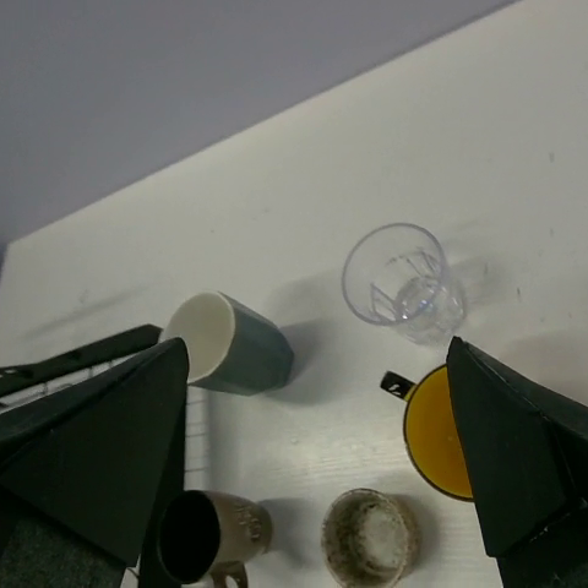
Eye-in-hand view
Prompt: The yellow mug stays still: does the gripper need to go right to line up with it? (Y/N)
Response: Y

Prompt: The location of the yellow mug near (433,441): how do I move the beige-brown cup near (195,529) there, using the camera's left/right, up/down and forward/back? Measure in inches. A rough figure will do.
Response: 7 in to the right / 4 in up / 4 in back

